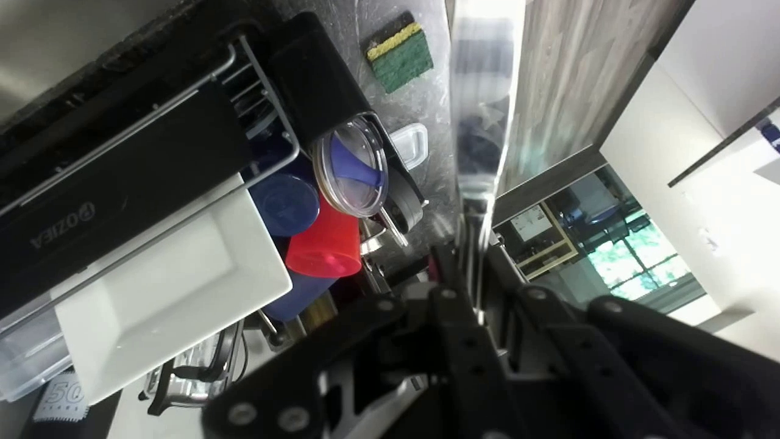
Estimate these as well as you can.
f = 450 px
Panning a tight window horizontally from the black caddy at (317, 72) toward the knife at (480, 141): is that a pan to the right or left?
A) right B) left
A)
From the camera's view, which side of the knife at (480, 141) should I push, left or right, to slide it toward the black caddy at (317, 72)?
A) right B) left
A)
Considering only the black caddy at (317, 72) and the knife at (480, 141), is the knife at (480, 141) in the background or the foreground?
A) the background B) the foreground
B)
